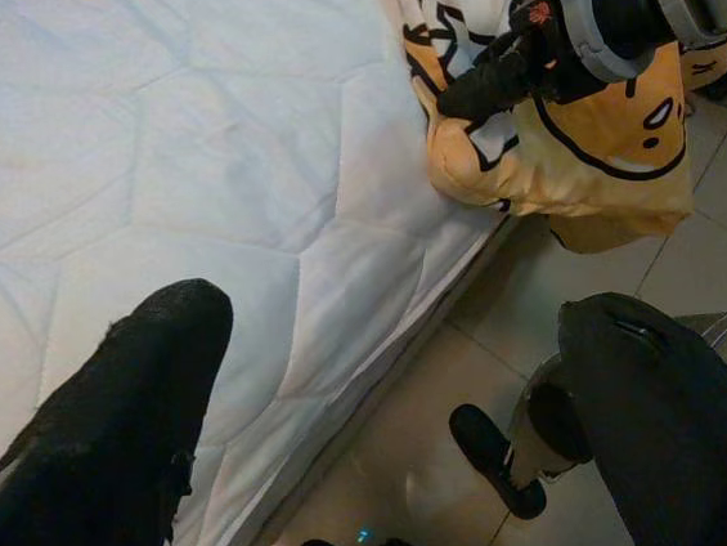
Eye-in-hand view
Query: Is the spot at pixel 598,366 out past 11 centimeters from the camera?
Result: No.
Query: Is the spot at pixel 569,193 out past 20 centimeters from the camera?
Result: Yes.
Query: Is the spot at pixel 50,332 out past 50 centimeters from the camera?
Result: No.
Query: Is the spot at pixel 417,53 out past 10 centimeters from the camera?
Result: Yes.
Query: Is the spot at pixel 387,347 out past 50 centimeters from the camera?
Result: No.
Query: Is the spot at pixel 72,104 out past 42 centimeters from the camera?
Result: No.
